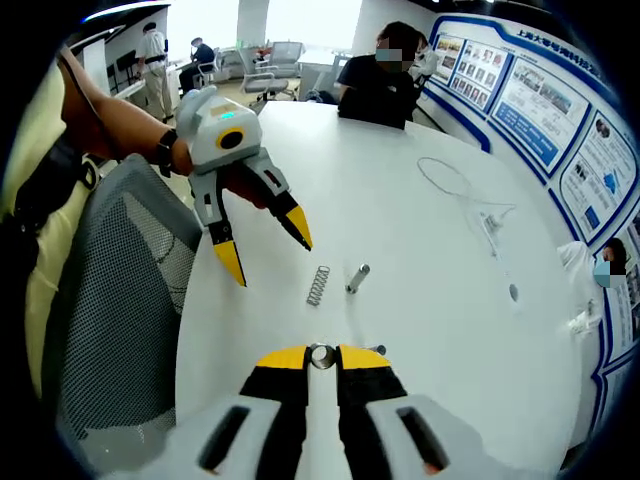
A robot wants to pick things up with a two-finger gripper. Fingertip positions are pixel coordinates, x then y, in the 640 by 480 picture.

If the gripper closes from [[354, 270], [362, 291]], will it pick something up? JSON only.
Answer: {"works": true}

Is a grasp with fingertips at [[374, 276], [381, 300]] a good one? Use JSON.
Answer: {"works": false, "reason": "misses"}

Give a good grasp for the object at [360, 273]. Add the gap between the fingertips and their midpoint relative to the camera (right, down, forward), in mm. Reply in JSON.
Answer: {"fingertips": [[354, 268], [363, 293]], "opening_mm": 33, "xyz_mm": [42, 41, 249]}

